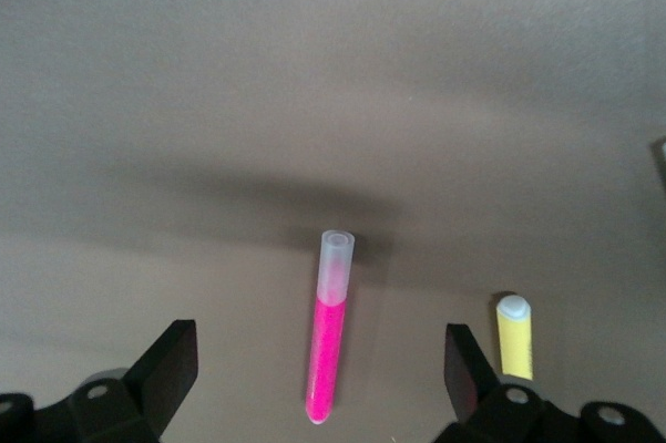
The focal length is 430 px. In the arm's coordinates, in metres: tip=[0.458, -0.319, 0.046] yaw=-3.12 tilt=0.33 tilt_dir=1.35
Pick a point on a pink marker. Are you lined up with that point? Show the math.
Pink marker: pixel (338, 243)
Spot straight below the gripper: (334, 276)
Error right in the picture ≈ 0.002 m
Error up in the picture ≈ 0.017 m
Picture right, in the arm's axes = (cos(yaw), sin(yaw)) = (cos(-3.12), sin(-3.12)) = (-1.000, -0.022)
Picture up, in the arm's axes = (-sin(yaw), cos(yaw)) = (0.022, -1.000)
Move = error right * picture right + error up * picture up = 0.002 * (-1.000, -0.022) + 0.017 * (0.022, -1.000) = (-0.002, -0.017) m
New position = tip + move = (0.458, -0.319) + (-0.002, -0.017) = (0.456, -0.336) m
Length of the move = sqrt((-0.002)^2 + (-0.017)^2) = 0.017 m
Lined up (within 0.02 m)? 0.017 < 0.02, so yes
